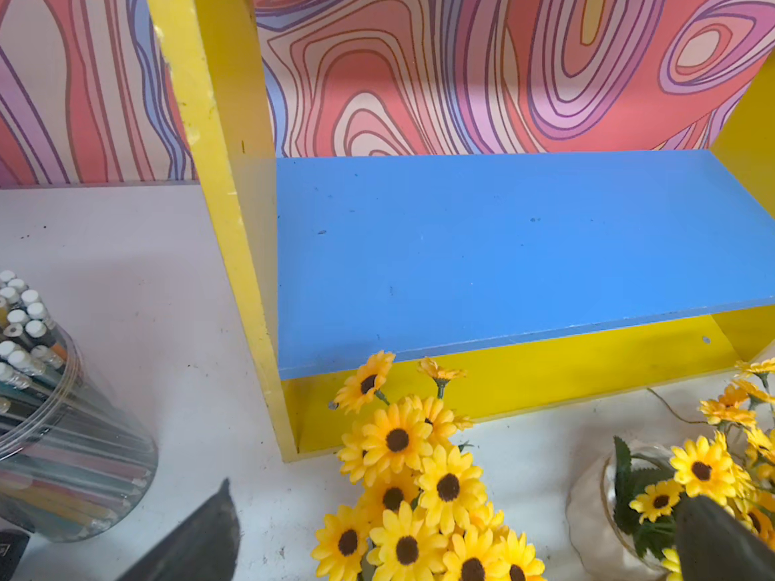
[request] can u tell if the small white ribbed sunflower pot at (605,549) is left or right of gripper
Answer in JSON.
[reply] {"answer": "right"}
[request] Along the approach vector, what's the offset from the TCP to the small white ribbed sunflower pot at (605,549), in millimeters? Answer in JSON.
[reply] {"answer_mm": 145}
